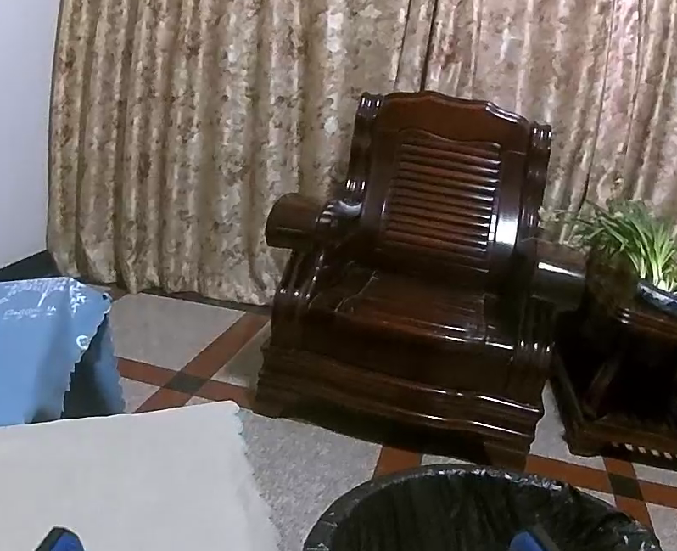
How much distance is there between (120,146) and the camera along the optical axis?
2.318 metres

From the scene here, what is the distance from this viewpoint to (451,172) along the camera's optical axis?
1842mm

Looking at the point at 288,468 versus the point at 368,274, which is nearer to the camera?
the point at 288,468

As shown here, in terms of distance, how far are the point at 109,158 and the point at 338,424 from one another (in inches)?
66.83

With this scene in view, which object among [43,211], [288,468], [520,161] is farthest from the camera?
[43,211]

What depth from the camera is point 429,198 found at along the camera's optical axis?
1.854 metres

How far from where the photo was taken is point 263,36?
206.8cm

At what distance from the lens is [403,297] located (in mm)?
1595

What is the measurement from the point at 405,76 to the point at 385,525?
1788 mm

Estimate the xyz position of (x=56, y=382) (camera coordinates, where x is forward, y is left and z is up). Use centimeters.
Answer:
(74.2, 45.4, -15.5)

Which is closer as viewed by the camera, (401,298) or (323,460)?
(323,460)

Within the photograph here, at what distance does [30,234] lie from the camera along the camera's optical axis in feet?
7.641

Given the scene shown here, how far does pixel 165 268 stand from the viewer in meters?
2.376

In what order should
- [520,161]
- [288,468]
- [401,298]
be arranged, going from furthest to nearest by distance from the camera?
[520,161], [401,298], [288,468]

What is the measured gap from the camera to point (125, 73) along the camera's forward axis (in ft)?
7.198

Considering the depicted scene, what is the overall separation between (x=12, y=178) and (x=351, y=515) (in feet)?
7.940

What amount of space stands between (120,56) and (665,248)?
2.361 metres

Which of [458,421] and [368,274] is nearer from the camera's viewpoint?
[458,421]

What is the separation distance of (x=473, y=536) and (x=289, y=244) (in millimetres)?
989

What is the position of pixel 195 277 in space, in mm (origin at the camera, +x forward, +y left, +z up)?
(2369, 657, 5)

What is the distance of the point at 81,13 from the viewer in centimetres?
217.1

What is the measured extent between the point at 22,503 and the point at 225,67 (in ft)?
6.771

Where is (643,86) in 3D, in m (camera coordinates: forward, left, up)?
(1.710, -1.181, 0.806)
